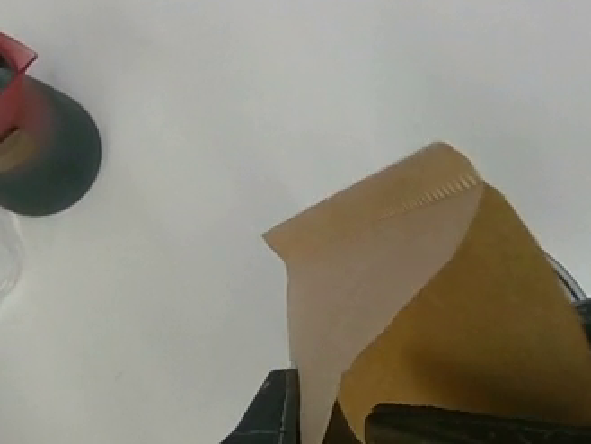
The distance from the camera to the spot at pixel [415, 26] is 0.514 m.
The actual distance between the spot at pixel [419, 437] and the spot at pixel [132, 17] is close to 0.461 m.
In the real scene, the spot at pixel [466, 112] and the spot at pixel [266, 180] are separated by 0.145 m, point to point.
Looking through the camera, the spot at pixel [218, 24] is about 0.524 m away.
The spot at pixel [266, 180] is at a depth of 0.493 m.
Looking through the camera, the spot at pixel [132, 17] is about 0.529 m away.
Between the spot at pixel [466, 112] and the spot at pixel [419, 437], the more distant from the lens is the spot at pixel [466, 112].
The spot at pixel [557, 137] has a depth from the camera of 0.488 m.
